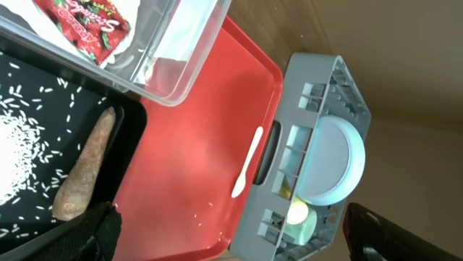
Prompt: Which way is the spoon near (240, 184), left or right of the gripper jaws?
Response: right

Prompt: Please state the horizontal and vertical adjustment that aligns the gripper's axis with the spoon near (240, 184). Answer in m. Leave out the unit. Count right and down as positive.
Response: (0.018, 0.241)

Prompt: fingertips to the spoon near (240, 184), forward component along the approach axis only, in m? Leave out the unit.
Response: 0.318

